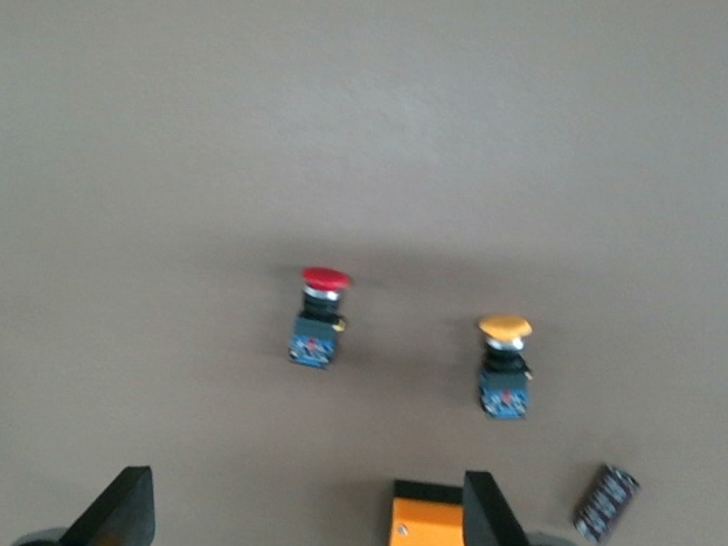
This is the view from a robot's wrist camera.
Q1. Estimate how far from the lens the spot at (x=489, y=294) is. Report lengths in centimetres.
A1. 44.2

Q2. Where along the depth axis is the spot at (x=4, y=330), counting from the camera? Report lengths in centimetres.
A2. 47.0

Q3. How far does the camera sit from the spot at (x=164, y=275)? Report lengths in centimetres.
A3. 45.3

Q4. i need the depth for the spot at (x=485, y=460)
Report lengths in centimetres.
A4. 46.8

